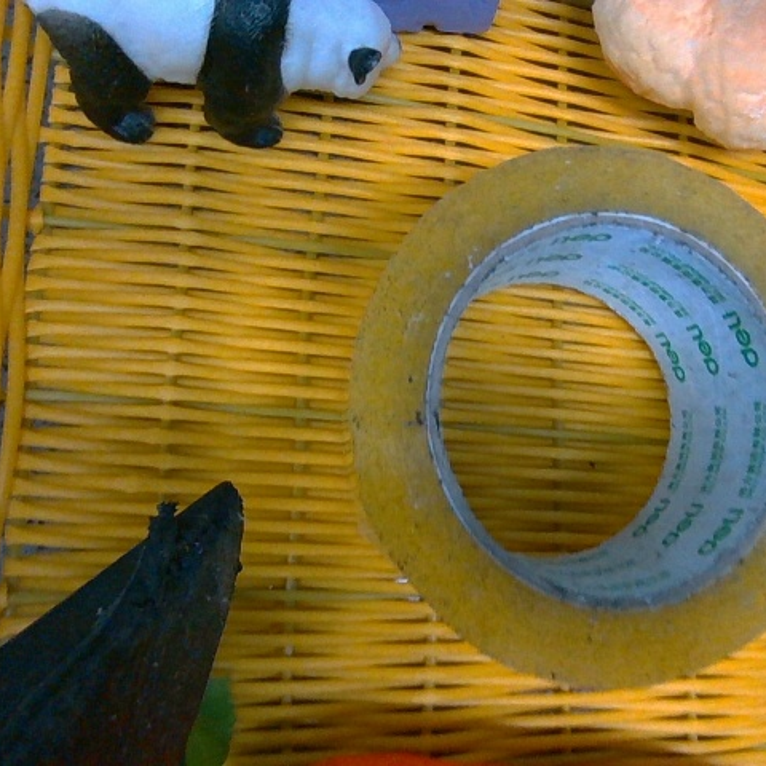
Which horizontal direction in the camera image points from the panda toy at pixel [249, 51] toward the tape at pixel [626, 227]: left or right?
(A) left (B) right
B
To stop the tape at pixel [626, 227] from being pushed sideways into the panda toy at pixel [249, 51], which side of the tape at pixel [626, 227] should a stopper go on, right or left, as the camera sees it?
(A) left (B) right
A
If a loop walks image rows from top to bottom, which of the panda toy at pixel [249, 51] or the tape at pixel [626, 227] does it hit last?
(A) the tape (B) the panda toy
A
